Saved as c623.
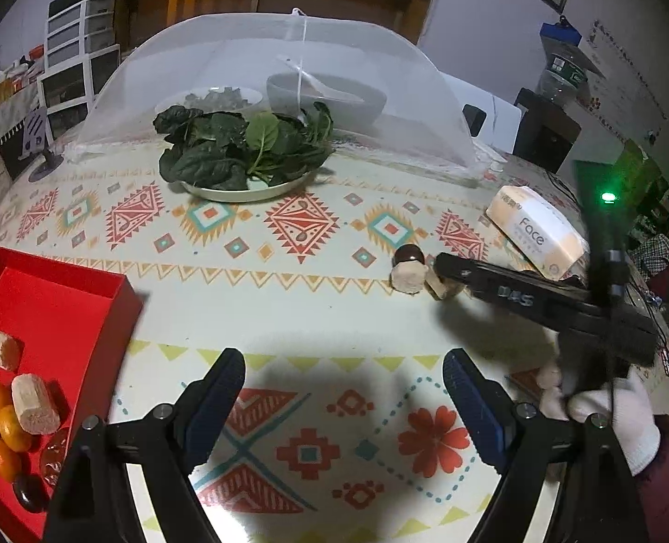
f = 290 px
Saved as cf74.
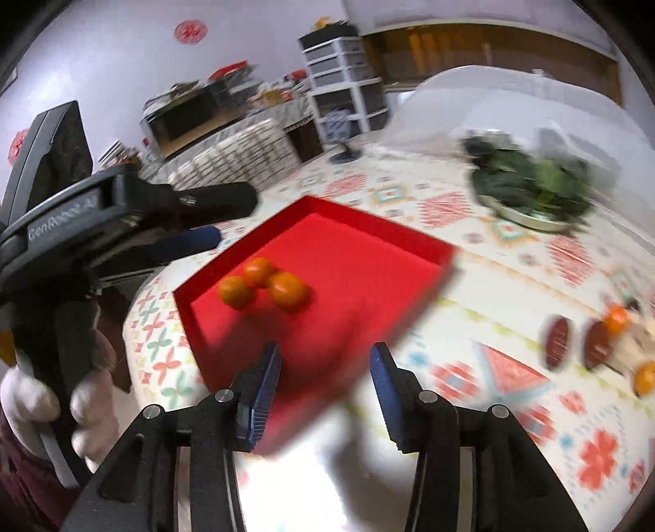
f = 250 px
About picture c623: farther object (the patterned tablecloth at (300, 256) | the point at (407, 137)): the point at (407, 137)
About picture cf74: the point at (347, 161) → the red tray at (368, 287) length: 37.1 centimeters
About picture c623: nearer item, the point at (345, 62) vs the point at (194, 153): the point at (194, 153)
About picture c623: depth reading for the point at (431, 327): 21.9 centimeters
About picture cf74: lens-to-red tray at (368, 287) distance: 24.0 centimeters
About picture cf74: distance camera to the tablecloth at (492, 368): 15.2 centimeters
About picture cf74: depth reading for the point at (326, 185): 43.4 centimeters
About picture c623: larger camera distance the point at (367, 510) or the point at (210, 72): the point at (210, 72)
